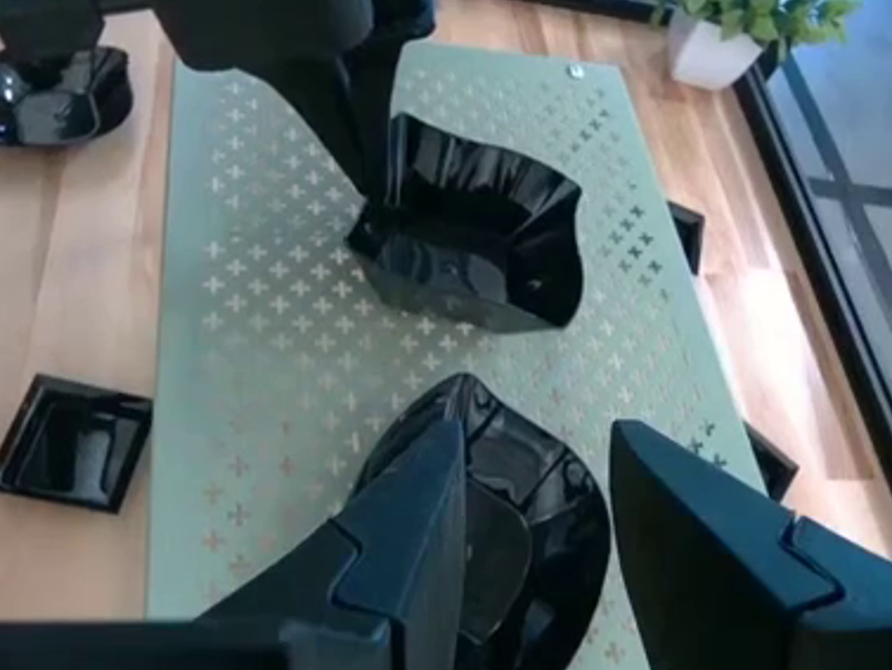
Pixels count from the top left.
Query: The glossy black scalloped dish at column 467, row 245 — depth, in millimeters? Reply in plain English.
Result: The glossy black scalloped dish at column 467, row 245 appears at a camera distance of 315 mm.
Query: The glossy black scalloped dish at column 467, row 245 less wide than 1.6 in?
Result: No
